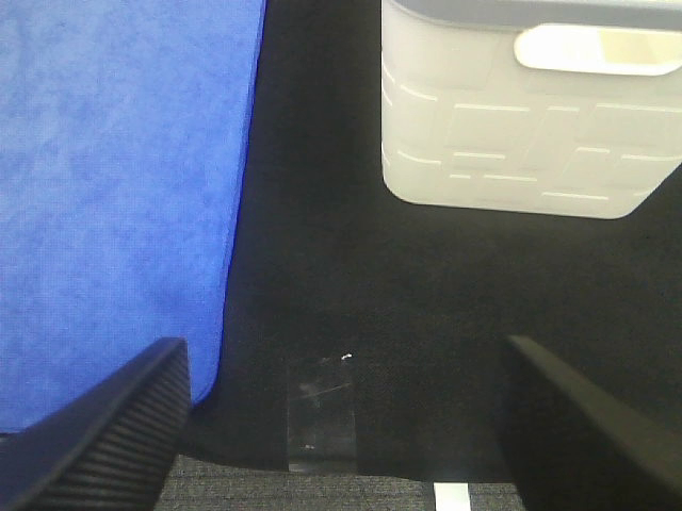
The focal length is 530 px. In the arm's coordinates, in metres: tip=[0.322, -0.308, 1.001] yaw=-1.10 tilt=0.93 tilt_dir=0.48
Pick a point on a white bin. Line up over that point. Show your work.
White bin: at (512, 139)
Where the gripper would land: (332, 504)
Offset right in the picture: about 0.122 m
Offset up in the picture: about 0.218 m
Picture right, in the arm's axes = (cos(yaw), sin(yaw)) = (cos(-1.10), sin(-1.10)) = (0.454, -0.891)
Picture up, in the arm's axes = (-sin(yaw), cos(yaw)) = (0.891, 0.454)
Move = offset right * picture right + offset up * picture up = 0.122 * (0.454, -0.891) + 0.218 * (0.891, 0.454) = (0.250, -0.010) m
Target = tip + move = (0.322, -0.308) + (0.250, -0.010) = (0.572, -0.318) m
Length of the move = sqrt(0.250^2 + (-0.010)^2) = 0.250 m
Already lined up (within 0.02 m)? 0.250 >= 0.02, so no
